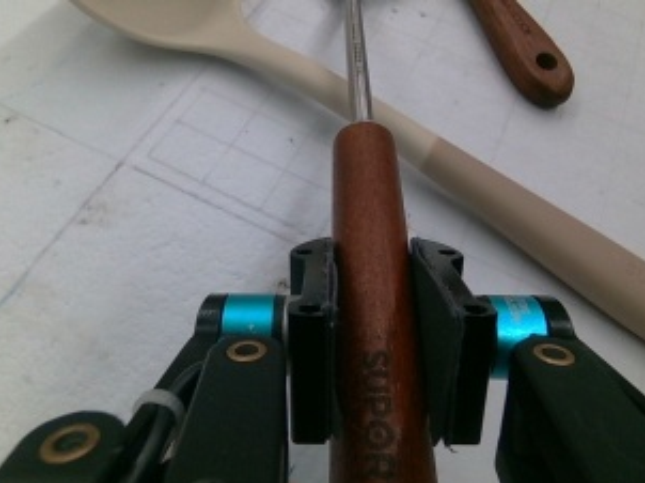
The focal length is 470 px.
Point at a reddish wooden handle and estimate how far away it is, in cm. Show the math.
Location: (532, 58)
Endpoints: (501, 63), (543, 31)
Size in the image = sqrt((543 - 501)**2 + (63 - 31)**2) = 53 px
Actual size ~ 2.3 cm
Depth = focal length * actual size / size in the image = 470 * 2.3 / 53 = 20.4 cm
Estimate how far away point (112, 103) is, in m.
0.183
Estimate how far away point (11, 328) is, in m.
0.141
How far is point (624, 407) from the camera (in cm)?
6.0
